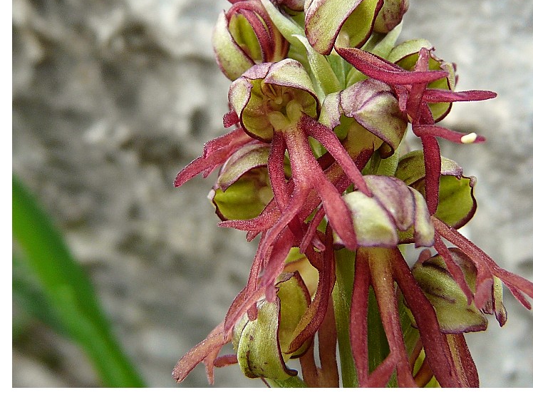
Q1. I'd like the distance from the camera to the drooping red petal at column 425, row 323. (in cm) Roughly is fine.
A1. 6 cm

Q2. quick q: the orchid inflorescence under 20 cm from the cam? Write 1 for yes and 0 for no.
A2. 1

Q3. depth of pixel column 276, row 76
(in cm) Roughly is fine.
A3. 6 cm

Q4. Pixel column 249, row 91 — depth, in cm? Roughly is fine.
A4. 7 cm

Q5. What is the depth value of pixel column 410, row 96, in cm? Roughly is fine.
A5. 6 cm

